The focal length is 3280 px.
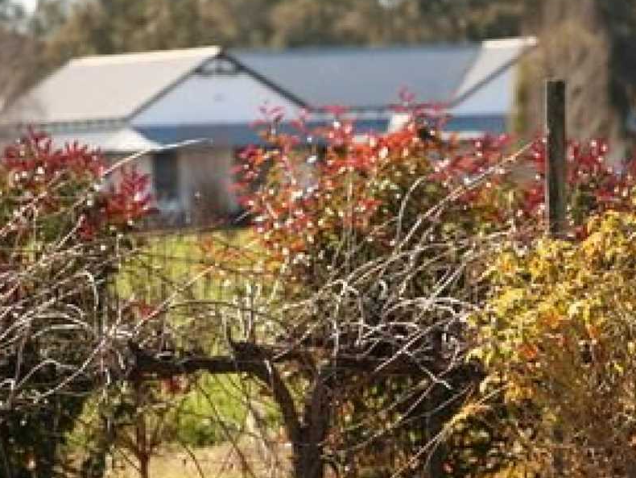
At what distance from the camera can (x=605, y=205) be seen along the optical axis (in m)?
14.8

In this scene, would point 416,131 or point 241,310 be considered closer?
point 241,310

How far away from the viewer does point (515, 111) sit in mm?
72034

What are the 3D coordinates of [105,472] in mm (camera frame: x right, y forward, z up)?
(-1022, 15820, -1125)

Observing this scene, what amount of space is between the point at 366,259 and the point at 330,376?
6.32 feet

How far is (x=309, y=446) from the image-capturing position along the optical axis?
12.8m

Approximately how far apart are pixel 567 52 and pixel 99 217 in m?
59.3

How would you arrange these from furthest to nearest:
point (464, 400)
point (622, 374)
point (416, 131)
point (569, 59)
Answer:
1. point (569, 59)
2. point (416, 131)
3. point (464, 400)
4. point (622, 374)

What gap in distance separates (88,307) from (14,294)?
37 centimetres

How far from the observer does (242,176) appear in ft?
55.1

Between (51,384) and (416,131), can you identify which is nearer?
(51,384)

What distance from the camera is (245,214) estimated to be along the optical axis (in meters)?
15.6

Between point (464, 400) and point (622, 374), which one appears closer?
point (622, 374)

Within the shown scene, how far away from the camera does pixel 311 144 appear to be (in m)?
16.4

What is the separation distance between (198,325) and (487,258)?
1174mm

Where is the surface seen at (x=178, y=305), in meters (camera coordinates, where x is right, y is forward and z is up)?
(-0.51, 12.10, -0.25)

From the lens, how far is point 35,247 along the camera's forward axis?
533 inches

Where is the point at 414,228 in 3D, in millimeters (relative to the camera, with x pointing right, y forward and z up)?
(379, 12935, 41)

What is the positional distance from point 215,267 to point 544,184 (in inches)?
84.7

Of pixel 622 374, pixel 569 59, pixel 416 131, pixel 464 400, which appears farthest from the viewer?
pixel 569 59

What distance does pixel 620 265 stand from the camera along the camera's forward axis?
454 inches

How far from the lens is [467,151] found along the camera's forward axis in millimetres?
16417

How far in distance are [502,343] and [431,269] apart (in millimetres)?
2718
